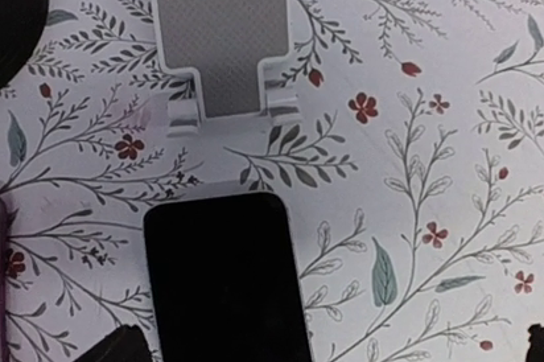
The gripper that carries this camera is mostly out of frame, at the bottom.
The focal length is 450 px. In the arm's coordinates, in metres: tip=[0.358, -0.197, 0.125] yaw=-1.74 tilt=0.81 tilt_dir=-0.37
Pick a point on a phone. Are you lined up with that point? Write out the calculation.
Phone: at (230, 321)
Going straight down, the gripper lands at: (289, 320)
Offset right in the picture ≈ -0.027 m
Offset up in the picture ≈ -0.001 m
Picture right, in the arm's axes = (cos(yaw), sin(yaw)) = (cos(-1.74), sin(-1.74)) = (-0.168, -0.986)
Picture up, in the arm's axes = (-sin(yaw), cos(yaw)) = (0.986, -0.168)
Move = offset right × picture right + offset up × picture up = -0.027 × (-0.168, -0.986) + (-0.001) × (0.986, -0.168) = (0.004, 0.027) m
Goal = tip + move = (0.358, -0.197) + (0.004, 0.027) = (0.362, -0.170) m
Distance to move = √(0.004² + 0.027²) = 0.027 m
Lined up (within 0.02 m)? 0.027 ≥ 0.02, so no
